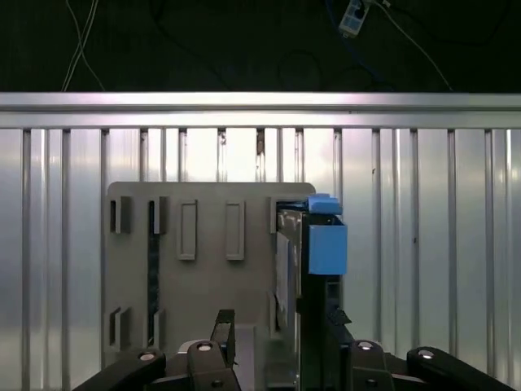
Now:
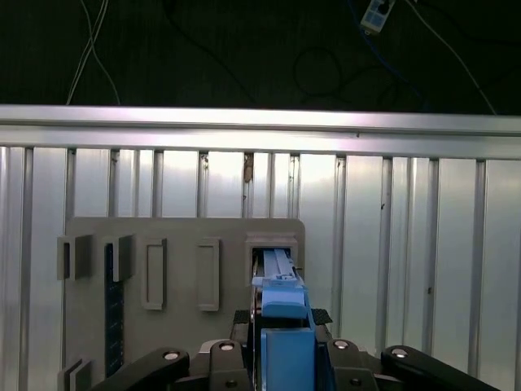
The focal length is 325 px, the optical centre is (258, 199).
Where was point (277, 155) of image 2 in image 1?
[284, 130]
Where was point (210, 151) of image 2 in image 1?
[227, 128]
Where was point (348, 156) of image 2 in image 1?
[344, 129]
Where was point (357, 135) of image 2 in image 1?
[350, 112]
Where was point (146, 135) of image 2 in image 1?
[171, 116]
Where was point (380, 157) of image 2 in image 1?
[370, 129]
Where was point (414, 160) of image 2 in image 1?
[397, 131]
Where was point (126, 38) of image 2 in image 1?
[115, 43]
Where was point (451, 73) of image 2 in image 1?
[423, 73]
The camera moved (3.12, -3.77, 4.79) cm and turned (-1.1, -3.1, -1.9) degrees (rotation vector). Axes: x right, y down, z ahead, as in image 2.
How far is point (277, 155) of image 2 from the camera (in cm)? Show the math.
In image 1: (284, 130)
Lens distortion: small
Corrected for the turn = (284, 130) rotated by (1.1, 3.1, 1.9) degrees = (304, 124)
Parallax in y = 124 − 155 = -31 px
Pixels from centre = 124 − 199 = -75 px
Depth = (focal length × move down − pixels from centre × move ahead) ÷ parallax = (325 × (-3.77) − (-75) × 4.79) ÷ (-31) = (-1225.25 − (-359.25)) ÷ (-31) = -866 ÷ (-31) = 27.9 cm
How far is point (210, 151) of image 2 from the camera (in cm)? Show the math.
In image 1: (227, 128)
Lens distortion: small
Corrected for the turn = (227, 128) rotated by (1.1, 3.1, 1.9) degrees = (247, 121)
Parallax in x = 247 − 210 = 37 px
Pixels from centre = 247 − 258 = -11 px
Depth = (focal length × move right − pixels from centre × move ahead) ÷ parallax = (325 × 3.12 − (-11) × 4.79) ÷ 37 = (1014 − (-52.69)) ÷ 37 = 1066.69 ÷ 37 = 28.8 cm
